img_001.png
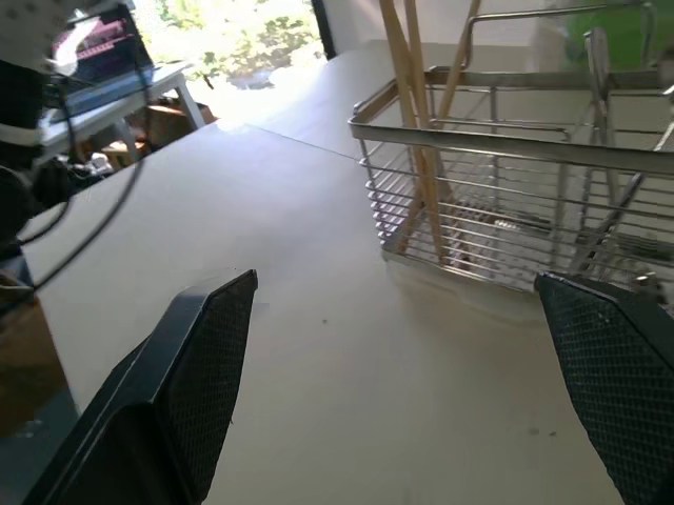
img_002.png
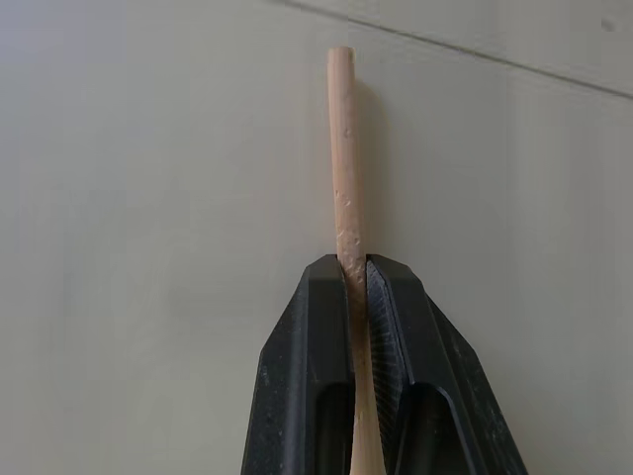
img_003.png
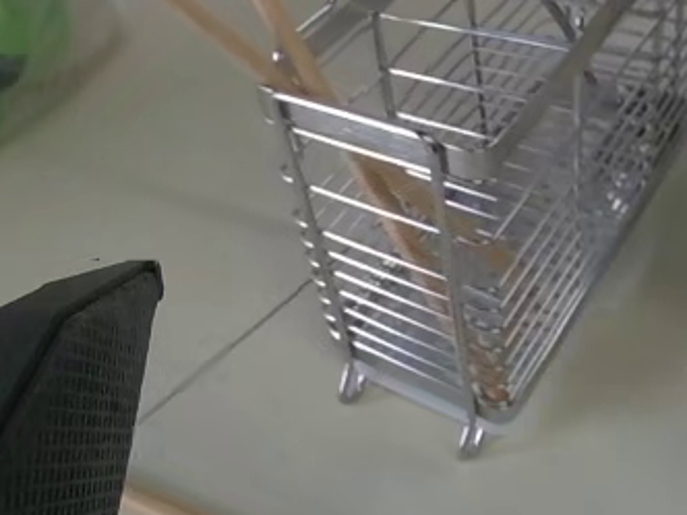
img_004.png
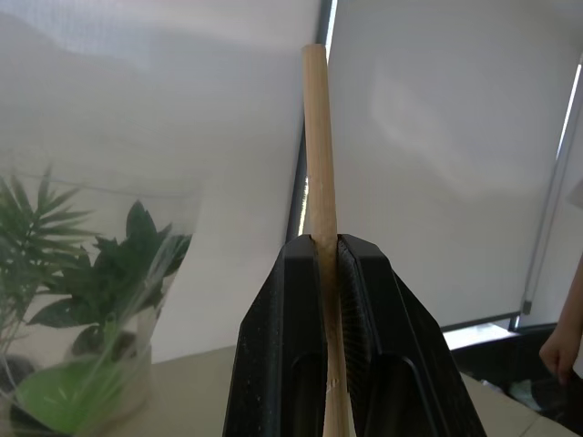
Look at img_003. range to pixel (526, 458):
29 cm
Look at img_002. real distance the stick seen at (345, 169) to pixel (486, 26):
8 cm
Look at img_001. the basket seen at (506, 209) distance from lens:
37 cm
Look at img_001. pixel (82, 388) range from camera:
35 cm
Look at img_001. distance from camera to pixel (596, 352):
8 cm
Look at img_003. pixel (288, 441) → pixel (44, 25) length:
32 cm
